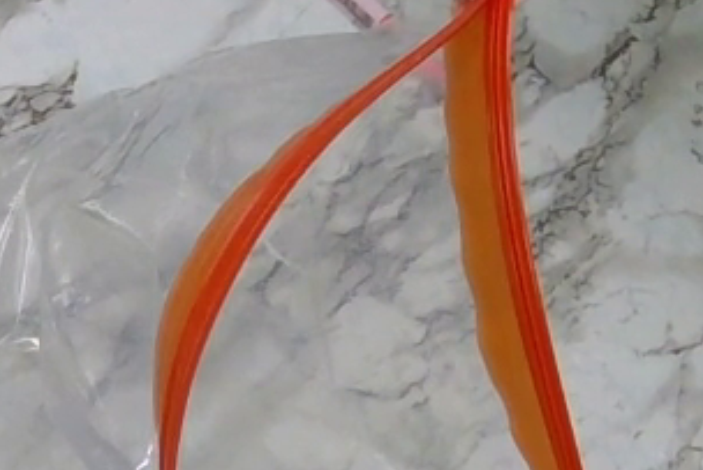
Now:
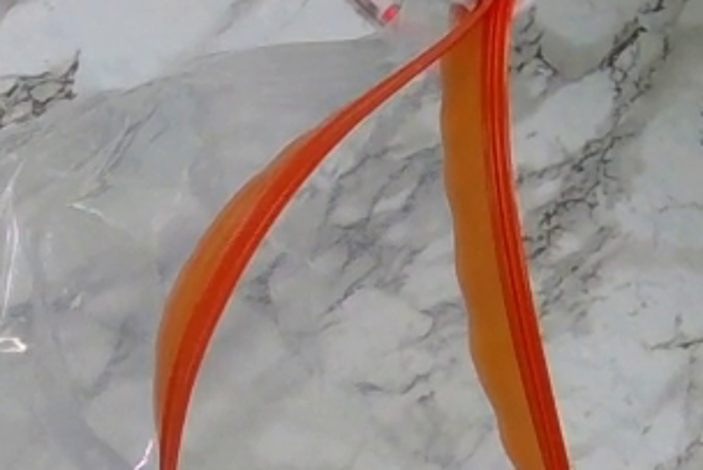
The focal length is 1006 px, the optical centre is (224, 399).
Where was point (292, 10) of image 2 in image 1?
[288, 20]
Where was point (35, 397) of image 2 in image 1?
[35, 403]
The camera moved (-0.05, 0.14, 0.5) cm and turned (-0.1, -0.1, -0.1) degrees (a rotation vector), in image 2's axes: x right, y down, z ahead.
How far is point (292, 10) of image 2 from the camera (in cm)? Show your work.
Same point in image 1: (288, 20)
Lens distortion: small
With the camera's turn undone = (288, 20) rotated by (0.1, 0.1, 0.1) degrees = (290, 18)
Disparity in y = 18 - 10 = 8 px, too small to triangulate
Depth by eye ≈ 41.3 cm
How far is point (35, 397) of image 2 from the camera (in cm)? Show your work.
Same point in image 1: (35, 403)
Lens distortion: small
With the camera's turn undone = (35, 403) rotated by (0.1, 0.1, 0.1) degrees = (37, 401)
Disparity in y = 401 - 397 = 4 px, too small to triangulate
Depth by eye ≈ 34.8 cm
